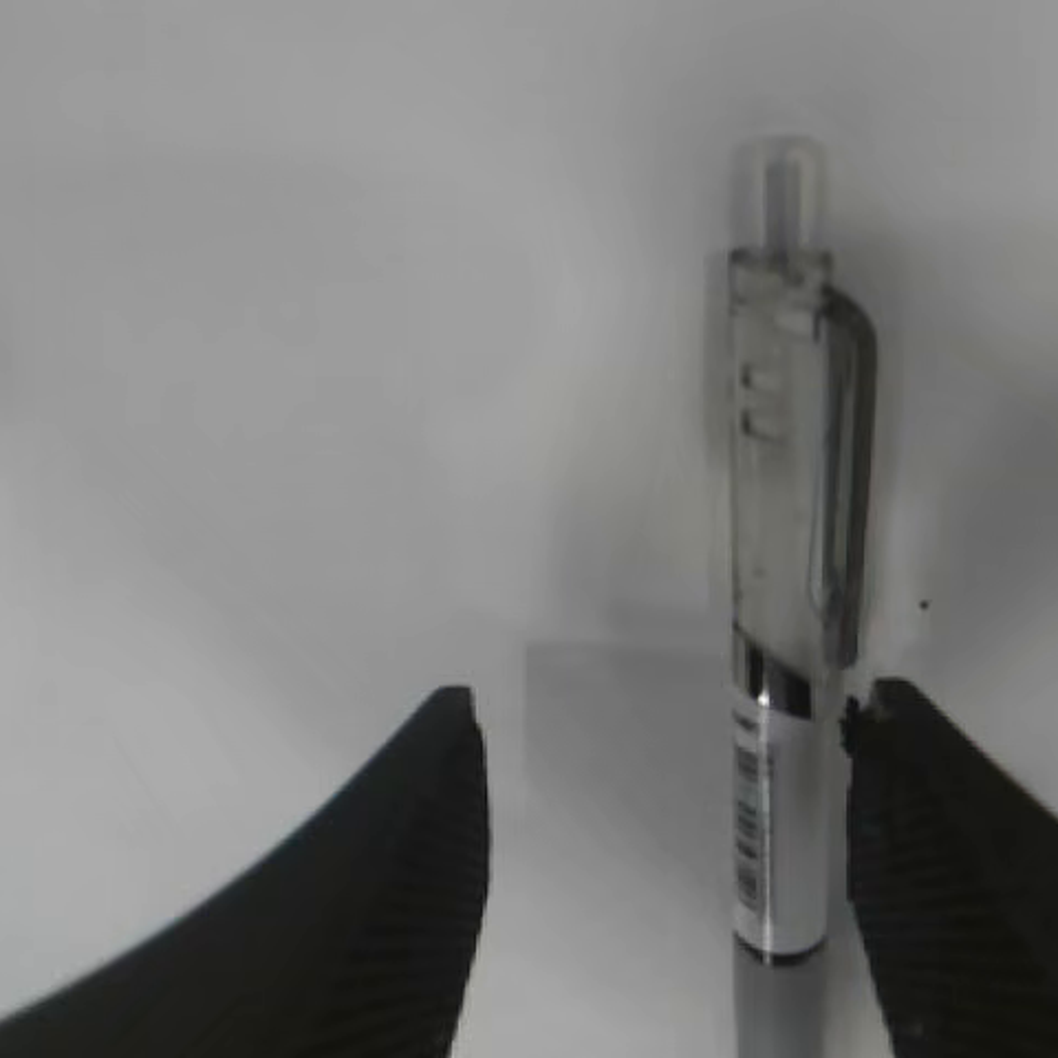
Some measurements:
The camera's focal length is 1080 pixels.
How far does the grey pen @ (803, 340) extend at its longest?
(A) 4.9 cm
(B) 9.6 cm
B

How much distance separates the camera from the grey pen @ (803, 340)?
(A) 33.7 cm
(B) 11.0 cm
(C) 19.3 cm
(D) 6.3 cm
B

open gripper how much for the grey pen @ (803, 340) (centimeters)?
1.5 cm

